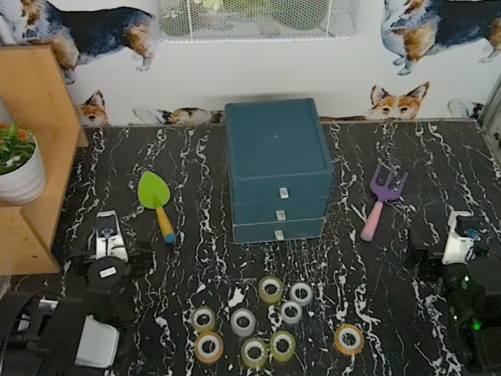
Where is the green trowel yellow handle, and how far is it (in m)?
(153, 192), 1.100 m
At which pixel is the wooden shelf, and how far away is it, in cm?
(43, 98), 107.3 cm
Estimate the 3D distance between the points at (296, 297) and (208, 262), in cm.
19.5
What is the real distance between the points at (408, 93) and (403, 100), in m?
0.023
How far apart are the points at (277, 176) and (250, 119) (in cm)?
14.9
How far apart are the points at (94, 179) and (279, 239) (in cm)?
47.3
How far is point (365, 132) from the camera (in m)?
1.236
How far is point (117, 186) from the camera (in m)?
1.123
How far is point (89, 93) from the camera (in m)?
1.207
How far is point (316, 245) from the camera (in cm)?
101.3
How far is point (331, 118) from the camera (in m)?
1.285
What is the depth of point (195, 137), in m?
1.223
